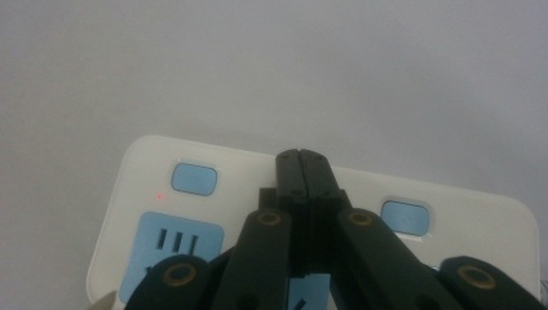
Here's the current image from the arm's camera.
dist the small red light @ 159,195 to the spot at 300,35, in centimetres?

It comes to 11.6 cm.

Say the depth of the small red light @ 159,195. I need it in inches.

Its depth is about 4.4 in.

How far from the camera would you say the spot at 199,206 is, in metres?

Approximately 0.110 m.

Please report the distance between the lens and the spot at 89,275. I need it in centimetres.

10.7 cm, roughly.

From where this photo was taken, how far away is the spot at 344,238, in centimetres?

Somewhere near 6.4 cm.

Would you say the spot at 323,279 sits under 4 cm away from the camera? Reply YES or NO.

NO

